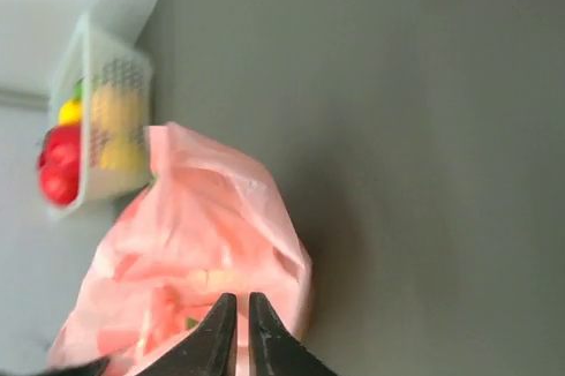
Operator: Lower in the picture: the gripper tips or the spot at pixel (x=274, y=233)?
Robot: the gripper tips
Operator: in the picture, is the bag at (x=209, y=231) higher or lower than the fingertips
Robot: higher
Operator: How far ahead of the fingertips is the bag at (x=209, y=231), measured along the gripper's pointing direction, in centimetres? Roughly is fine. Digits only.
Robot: 11
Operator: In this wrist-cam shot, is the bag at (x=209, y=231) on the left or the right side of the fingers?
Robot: left
